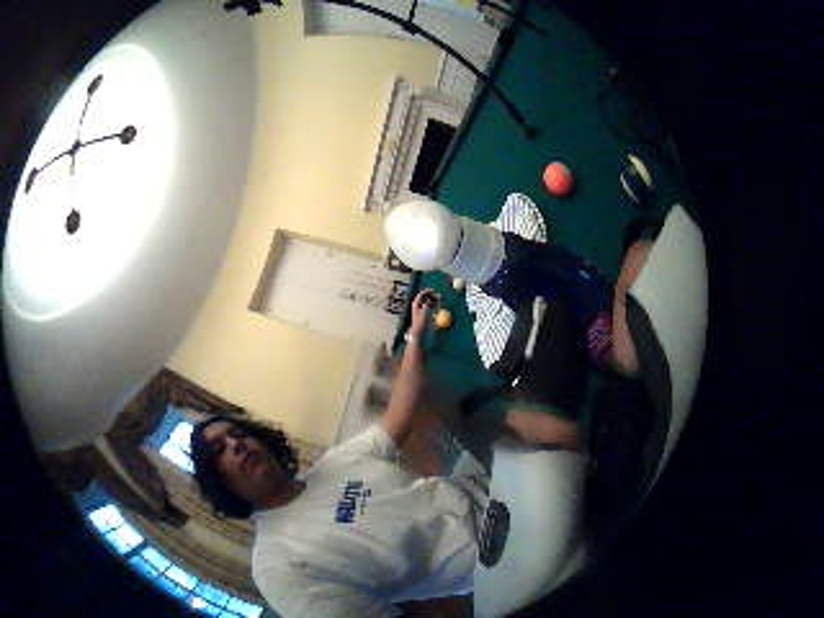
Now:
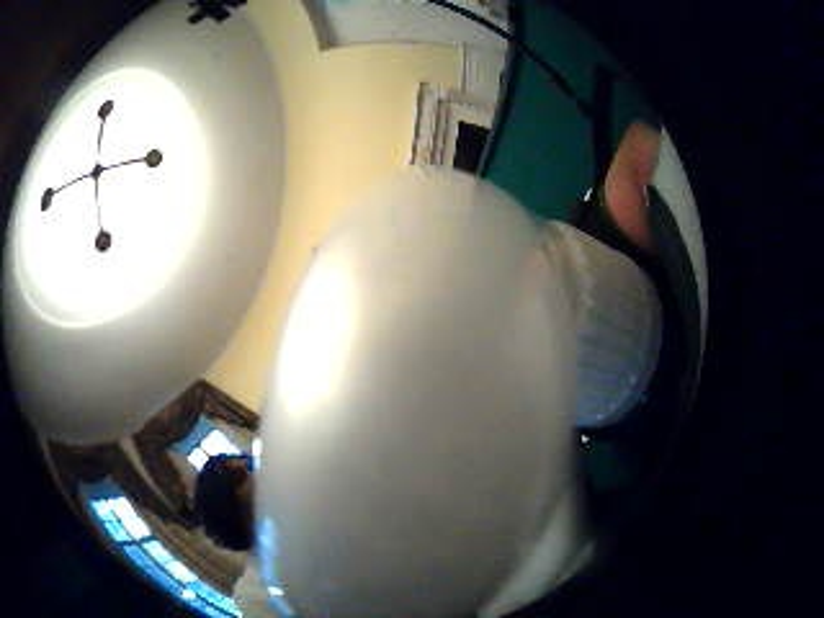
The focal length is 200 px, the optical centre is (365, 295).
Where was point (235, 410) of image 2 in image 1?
[202, 397]
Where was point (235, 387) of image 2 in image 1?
[198, 373]
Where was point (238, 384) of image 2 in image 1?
[200, 371]
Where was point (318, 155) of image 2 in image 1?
[286, 137]
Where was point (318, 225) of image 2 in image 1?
[280, 207]
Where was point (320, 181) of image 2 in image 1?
[286, 163]
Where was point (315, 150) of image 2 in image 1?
[284, 131]
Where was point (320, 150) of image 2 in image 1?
[289, 132]
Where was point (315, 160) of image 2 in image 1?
[282, 142]
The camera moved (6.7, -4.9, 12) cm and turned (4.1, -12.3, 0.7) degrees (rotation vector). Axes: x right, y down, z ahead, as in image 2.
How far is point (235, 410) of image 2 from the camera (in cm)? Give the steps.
Same point in image 1: (202, 397)
Lens distortion: too large to triangulate
Estimated depth ≈ 208.8 cm
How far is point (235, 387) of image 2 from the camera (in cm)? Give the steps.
Same point in image 1: (198, 373)
Lens distortion: too large to triangulate
Estimated depth ≈ 251.1 cm
